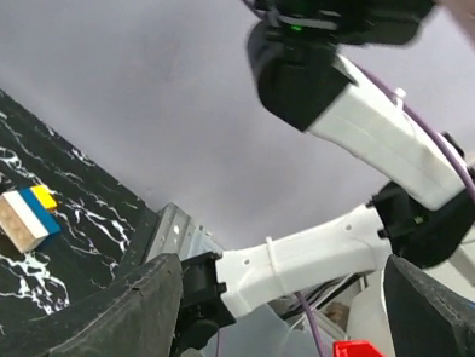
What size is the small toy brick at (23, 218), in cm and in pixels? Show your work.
Actual size ≈ 7.0 cm
Edges: (4, 193), (41, 241)
Size in pixels = sqrt((41 - 4)^2 + (241 - 193)^2) = 61 px
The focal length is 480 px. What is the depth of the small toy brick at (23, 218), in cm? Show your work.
Distance = focal length * actual size / size in pixels = 480 * 7.0 / 61 = 55.1 cm
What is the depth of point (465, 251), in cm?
87.8
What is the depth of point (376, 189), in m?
0.817
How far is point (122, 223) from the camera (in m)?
0.703
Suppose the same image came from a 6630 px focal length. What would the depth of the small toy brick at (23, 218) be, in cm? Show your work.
Distance = focal length * actual size / size in pixels = 6630 * 7.0 / 61 = 760.8 cm
